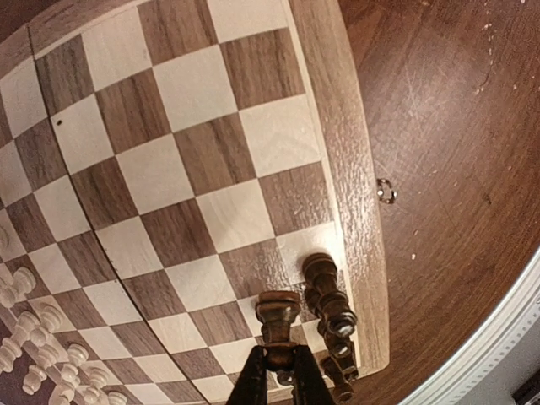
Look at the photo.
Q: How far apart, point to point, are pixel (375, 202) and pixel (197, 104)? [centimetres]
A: ~9.6 cm
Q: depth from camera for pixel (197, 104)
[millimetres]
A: Maybe 110 mm.
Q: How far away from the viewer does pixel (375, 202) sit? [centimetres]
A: Its depth is about 13.7 cm.
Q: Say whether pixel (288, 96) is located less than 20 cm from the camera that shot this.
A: Yes.
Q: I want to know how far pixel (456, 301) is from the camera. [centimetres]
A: It's 20.8 cm away.
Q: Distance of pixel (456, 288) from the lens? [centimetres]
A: Roughly 20.2 cm.
